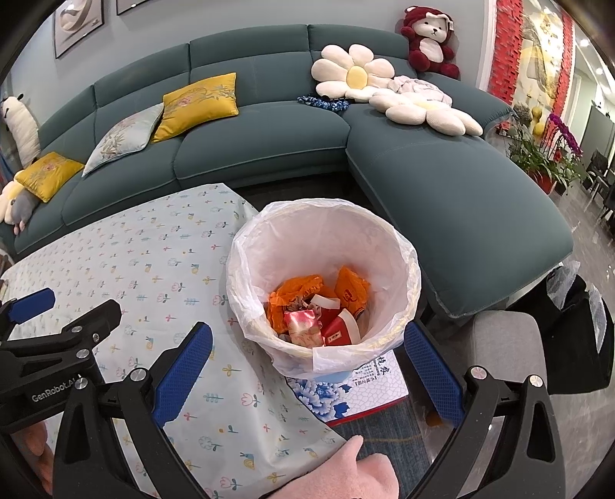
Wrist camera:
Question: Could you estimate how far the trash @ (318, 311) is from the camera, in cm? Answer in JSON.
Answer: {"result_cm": 41.7}

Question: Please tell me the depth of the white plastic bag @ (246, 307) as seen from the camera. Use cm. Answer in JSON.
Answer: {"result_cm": 25.9}

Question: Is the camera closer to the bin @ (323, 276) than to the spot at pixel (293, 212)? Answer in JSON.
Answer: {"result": false}

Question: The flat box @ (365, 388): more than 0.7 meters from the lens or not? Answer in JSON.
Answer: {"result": false}

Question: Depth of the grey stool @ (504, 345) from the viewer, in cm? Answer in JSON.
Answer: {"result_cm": 39.1}

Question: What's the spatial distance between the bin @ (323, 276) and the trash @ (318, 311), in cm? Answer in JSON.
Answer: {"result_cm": 8.7}

